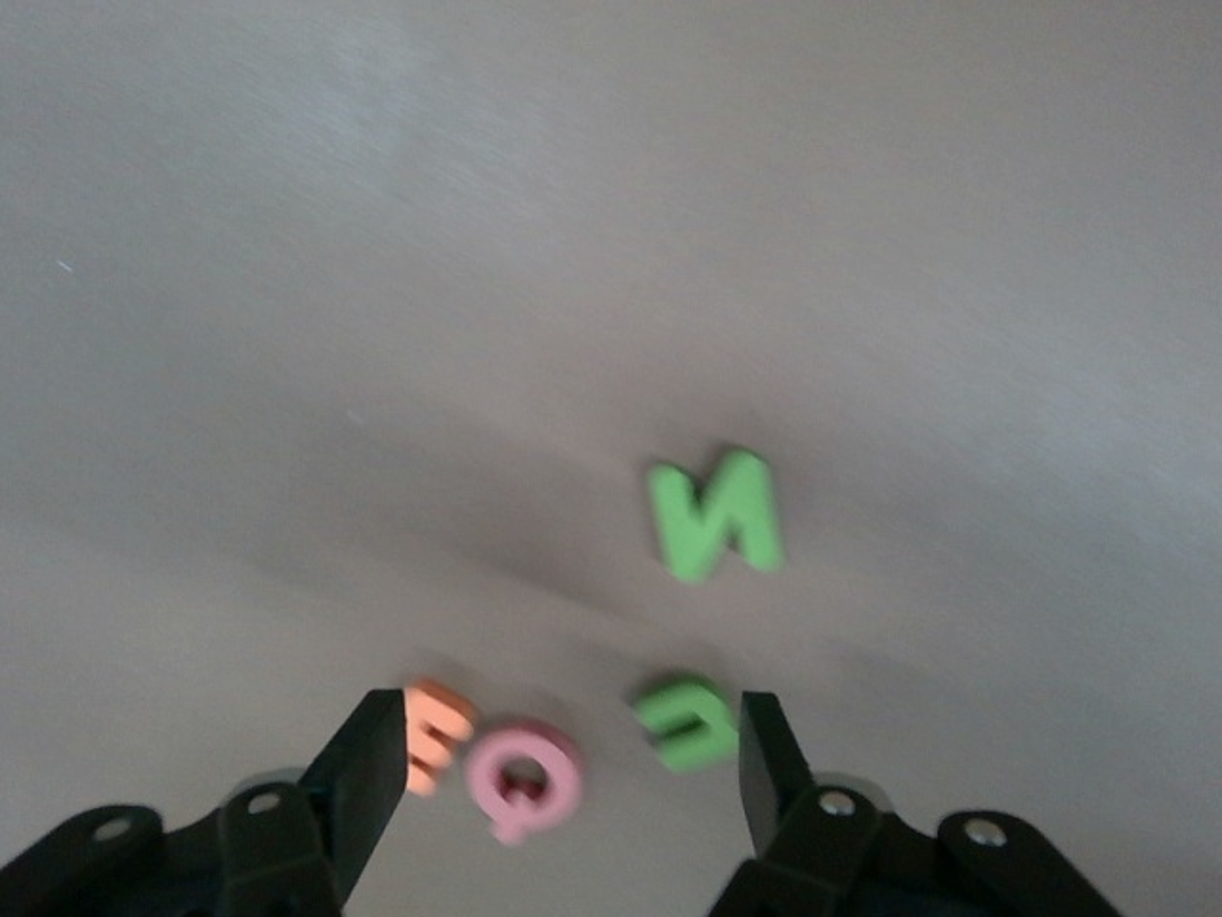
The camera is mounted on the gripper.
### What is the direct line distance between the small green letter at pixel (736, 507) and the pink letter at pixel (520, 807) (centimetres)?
The small green letter at pixel (736, 507) and the pink letter at pixel (520, 807) are 11.3 centimetres apart.

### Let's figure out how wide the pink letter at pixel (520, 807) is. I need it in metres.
A grasp on the pink letter at pixel (520, 807) requires a jaw opening of about 0.034 metres.

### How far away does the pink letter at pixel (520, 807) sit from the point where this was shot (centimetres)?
The camera sees the pink letter at pixel (520, 807) at a depth of 22.1 centimetres.

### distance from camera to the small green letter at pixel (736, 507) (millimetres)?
The z-distance from the camera to the small green letter at pixel (736, 507) is 196 millimetres.

